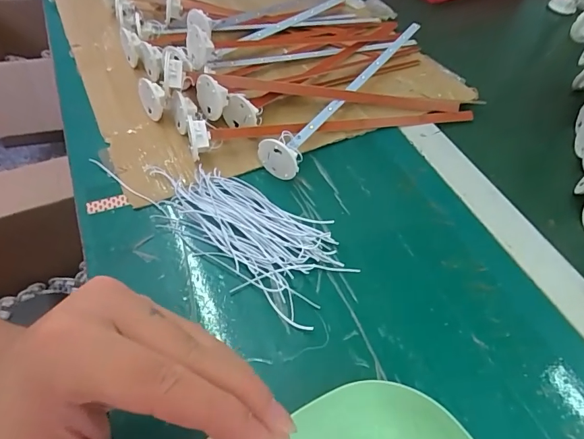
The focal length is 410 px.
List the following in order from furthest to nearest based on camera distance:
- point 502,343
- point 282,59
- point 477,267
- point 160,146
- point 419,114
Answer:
1. point 282,59
2. point 419,114
3. point 160,146
4. point 477,267
5. point 502,343

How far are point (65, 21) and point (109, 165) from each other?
286 millimetres

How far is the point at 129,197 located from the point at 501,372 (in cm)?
30.2

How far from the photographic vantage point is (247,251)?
30.8 cm

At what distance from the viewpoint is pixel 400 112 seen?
0.409m

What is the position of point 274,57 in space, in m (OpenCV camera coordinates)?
(-0.020, -0.184, 0.465)

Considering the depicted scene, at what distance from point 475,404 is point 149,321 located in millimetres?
204

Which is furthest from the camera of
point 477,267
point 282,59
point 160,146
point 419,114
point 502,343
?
point 282,59

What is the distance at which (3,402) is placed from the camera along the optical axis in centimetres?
14.5

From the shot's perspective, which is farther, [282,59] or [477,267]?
[282,59]

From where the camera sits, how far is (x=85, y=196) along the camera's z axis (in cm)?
33.8

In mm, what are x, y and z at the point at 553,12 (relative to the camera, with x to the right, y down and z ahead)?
(404, -318, 633)

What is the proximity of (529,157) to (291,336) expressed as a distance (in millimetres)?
330

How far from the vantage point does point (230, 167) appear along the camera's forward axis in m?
0.374

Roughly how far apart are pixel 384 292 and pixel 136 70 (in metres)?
0.359

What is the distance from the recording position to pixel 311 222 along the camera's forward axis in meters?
0.318

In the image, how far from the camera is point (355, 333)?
0.898 ft

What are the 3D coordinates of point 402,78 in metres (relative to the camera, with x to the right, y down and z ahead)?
(0.125, -0.159, 0.464)

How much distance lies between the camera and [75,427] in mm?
148

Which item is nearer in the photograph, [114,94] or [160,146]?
[160,146]

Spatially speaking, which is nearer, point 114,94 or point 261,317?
point 261,317

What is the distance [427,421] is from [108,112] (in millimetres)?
384

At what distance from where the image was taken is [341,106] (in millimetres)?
402
